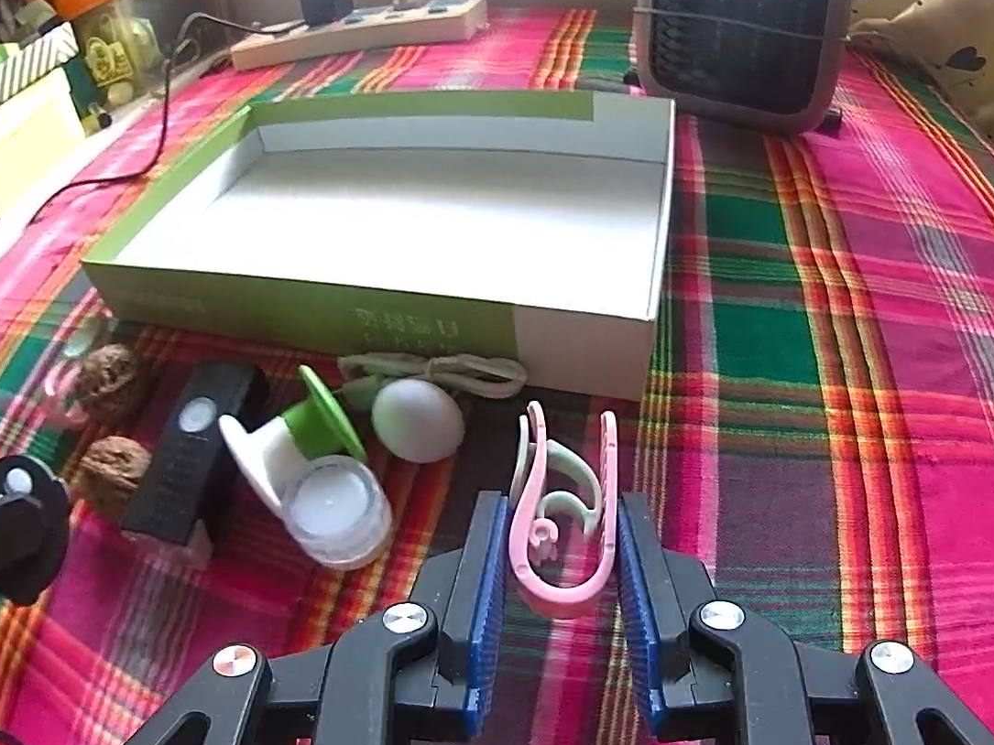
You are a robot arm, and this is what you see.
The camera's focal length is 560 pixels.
Input: How much is the width of the white ball @ (413, 416)?
Output: Probably around 2.6 centimetres.
Input: Which of the two, the white ball @ (413, 416) or the pink clip @ (536, 532), is further from the camera?
Output: That would be the white ball.
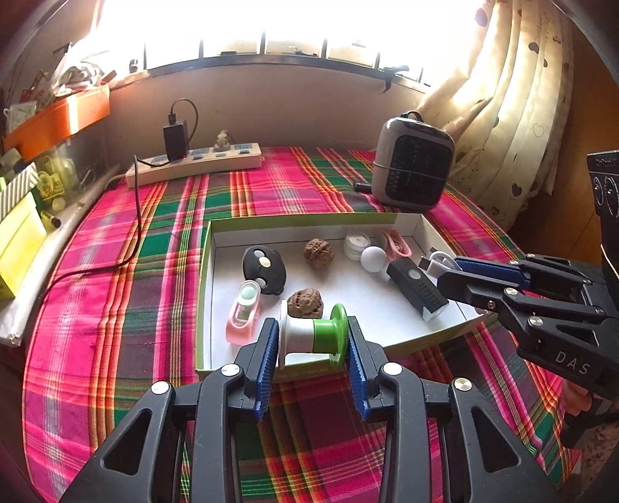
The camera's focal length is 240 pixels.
Input: Which of the two, the power strip @ (243, 156) or the white ball @ (375, 260), is further from the camera?
Output: That would be the power strip.
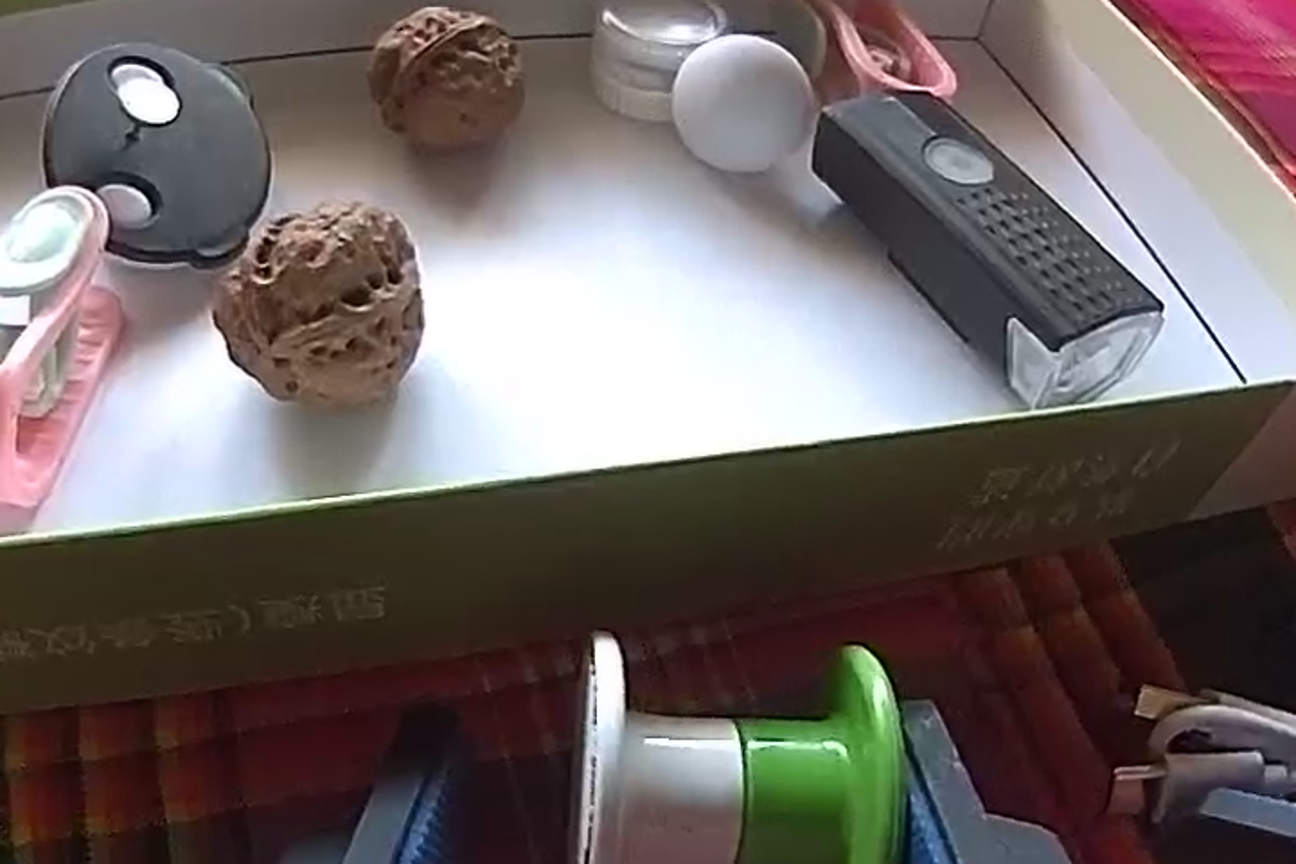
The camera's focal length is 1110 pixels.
Input: Which of the two, the white ball @ (743, 106) or the shallow green-and-white box @ (673, 390), is further from the camera?
Output: That would be the white ball.
